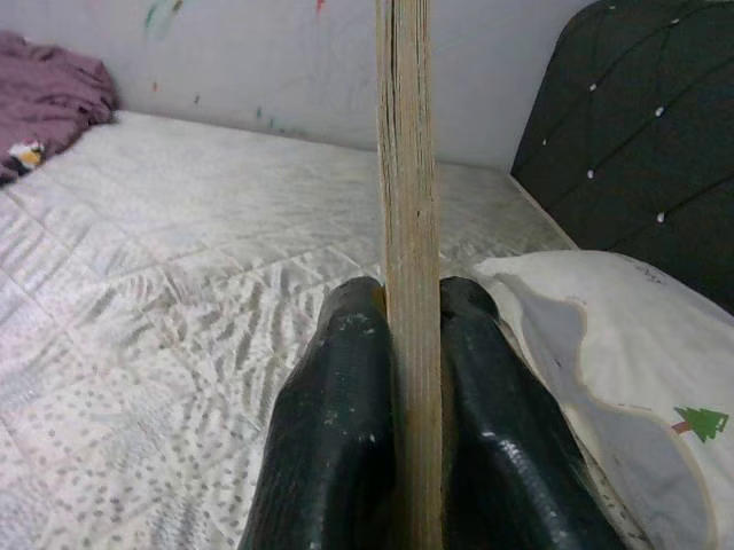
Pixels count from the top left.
Along the camera's viewing axis, pixel (430,411) is 7.0 centimetres out.
The real-world distance between pixel (155,291) and pixel (296,217) is approximately 37.0 centimetres.
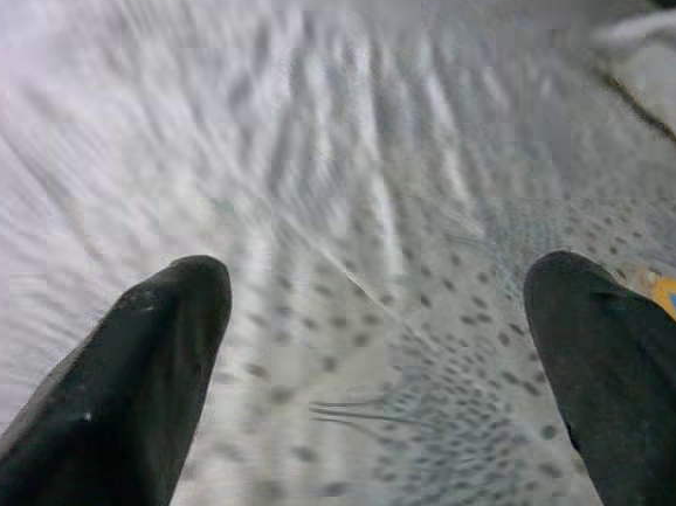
Along the camera's viewing axis, pixel (238,349) is 20.0 centimetres out.
The real-world distance between pixel (238,349) and pixel (446,451) is approximately 9.3 centimetres.
